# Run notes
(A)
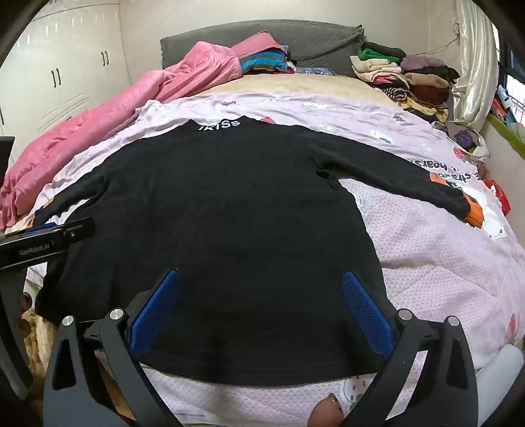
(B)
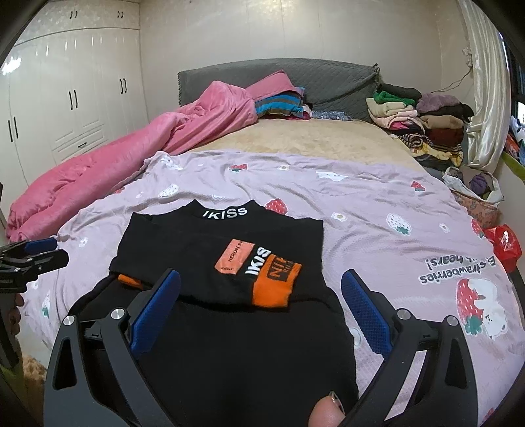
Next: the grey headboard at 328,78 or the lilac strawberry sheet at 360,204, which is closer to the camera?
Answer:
The lilac strawberry sheet is in front.
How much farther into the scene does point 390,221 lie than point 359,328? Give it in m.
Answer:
Estimated 0.177 m.
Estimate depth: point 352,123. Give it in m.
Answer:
About 1.402 m from the camera.
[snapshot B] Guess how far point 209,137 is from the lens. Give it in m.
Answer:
1.026 m from the camera.
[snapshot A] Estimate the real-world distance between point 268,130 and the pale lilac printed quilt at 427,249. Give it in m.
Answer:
roughly 0.339 m
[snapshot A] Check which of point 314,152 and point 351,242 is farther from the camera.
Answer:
Point 314,152 is the more distant one.
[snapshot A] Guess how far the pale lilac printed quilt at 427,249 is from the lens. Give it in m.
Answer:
The camera is 0.164 m from the pale lilac printed quilt at 427,249.
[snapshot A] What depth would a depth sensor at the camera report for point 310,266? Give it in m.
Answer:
Its depth is about 0.169 m.
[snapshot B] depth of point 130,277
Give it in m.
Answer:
Looks like 0.262 m.
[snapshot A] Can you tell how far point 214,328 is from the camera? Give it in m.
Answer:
0.137 m or so.
